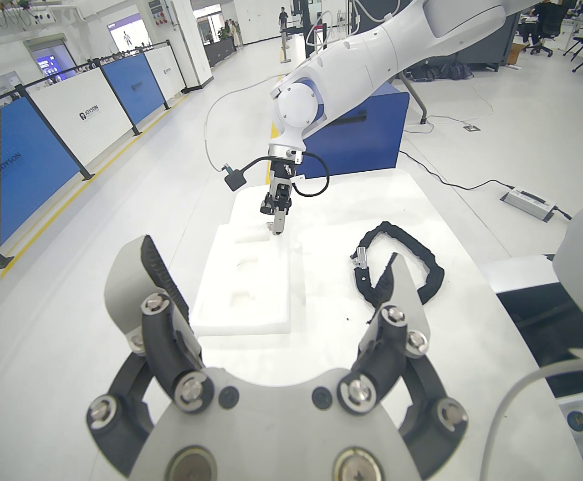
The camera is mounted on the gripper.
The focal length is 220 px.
The foam block appears at a camera distance of 47.0 centimeters.
The real width of the foam block is roughly 19.8 centimeters.
The blue cabinet at [363, 132] and the foam block at [245, 291] sit about 64.9 centimeters from each other.
